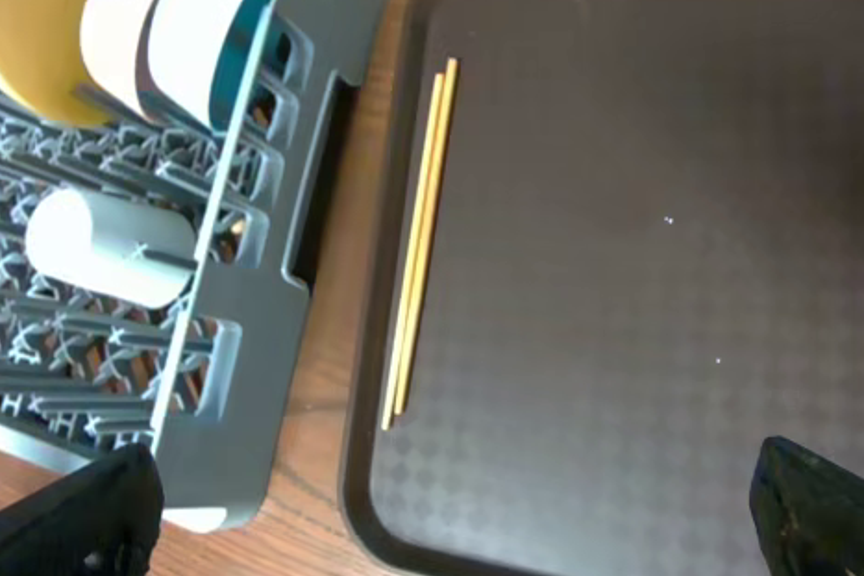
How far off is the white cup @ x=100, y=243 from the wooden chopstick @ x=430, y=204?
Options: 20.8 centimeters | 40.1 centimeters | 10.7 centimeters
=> 20.8 centimeters
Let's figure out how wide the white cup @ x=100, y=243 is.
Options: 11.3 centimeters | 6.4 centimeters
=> 6.4 centimeters
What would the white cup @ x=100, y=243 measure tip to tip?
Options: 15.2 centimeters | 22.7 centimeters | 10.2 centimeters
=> 10.2 centimeters
